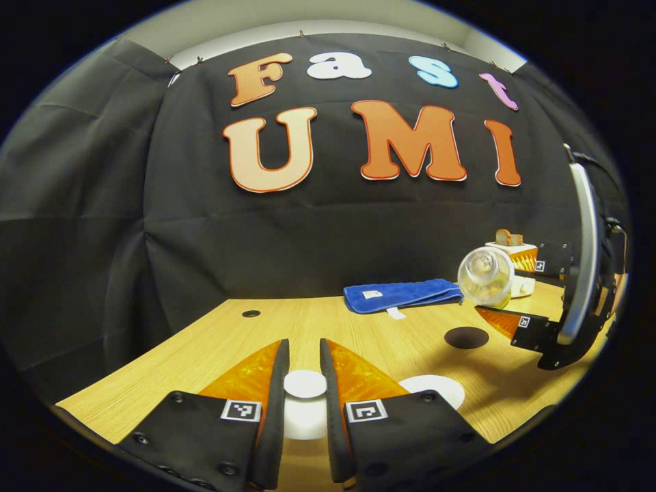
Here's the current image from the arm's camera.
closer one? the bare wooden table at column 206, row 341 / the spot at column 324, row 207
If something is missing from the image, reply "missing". the bare wooden table at column 206, row 341
